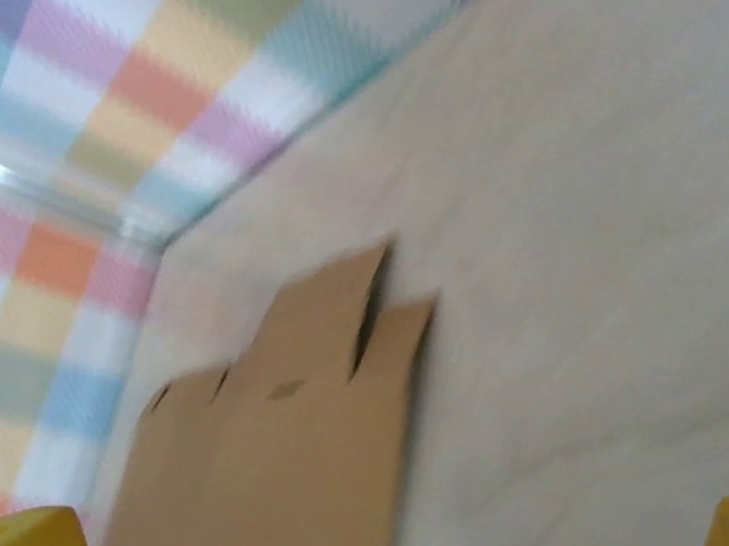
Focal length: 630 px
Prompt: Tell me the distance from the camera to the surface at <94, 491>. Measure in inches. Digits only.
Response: 29.1

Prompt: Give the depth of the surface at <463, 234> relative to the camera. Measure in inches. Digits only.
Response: 14.3

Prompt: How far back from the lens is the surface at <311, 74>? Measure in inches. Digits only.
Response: 23.7

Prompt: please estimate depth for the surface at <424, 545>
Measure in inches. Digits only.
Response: 11.5

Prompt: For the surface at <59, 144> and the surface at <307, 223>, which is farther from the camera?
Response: surface at <59, 144>

